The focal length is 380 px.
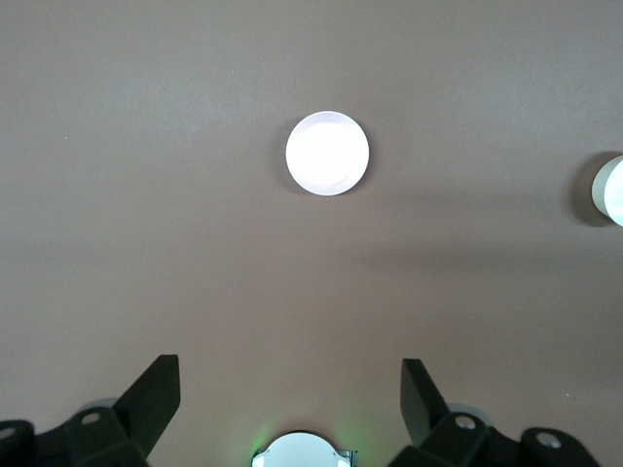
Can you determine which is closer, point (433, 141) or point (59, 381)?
point (433, 141)

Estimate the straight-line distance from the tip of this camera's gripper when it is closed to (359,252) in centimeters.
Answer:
47.1

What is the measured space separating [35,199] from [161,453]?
0.528m

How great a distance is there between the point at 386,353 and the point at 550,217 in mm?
353

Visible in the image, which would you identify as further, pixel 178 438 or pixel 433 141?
pixel 178 438

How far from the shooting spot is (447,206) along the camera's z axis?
0.603 metres

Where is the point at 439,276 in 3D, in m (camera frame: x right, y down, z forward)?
(0.209, 0.066, 0.632)

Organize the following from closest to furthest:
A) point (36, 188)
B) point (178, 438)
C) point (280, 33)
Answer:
point (280, 33)
point (36, 188)
point (178, 438)

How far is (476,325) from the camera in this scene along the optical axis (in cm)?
65.1

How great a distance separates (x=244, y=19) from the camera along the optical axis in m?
0.542

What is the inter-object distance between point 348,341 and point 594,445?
51.2 cm

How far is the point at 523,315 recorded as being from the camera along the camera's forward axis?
25.33 inches

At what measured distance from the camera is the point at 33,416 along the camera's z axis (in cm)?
72.3

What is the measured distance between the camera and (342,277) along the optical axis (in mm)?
637

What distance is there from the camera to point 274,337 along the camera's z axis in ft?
2.189

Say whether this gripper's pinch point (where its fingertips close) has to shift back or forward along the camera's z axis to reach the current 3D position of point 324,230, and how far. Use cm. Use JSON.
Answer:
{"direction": "forward", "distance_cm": 45.4}

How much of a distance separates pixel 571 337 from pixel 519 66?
0.461m

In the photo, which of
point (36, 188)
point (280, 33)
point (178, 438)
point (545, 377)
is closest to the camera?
point (280, 33)

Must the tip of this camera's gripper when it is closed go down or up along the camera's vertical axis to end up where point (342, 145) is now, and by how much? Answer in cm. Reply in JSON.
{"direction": "up", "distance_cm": 20.4}

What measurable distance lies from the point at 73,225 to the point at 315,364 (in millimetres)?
479

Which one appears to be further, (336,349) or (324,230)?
(336,349)

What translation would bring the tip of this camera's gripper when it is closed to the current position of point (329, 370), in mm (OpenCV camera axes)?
(37, 177, 517)

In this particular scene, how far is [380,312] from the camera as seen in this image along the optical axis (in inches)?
25.61

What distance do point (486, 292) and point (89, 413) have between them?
639mm

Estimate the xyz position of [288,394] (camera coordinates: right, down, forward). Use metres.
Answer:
(-0.048, 0.291, 0.697)

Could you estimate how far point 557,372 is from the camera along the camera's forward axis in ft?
2.192

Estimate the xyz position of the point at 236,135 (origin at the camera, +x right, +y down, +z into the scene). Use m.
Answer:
(-0.122, -0.158, 0.584)
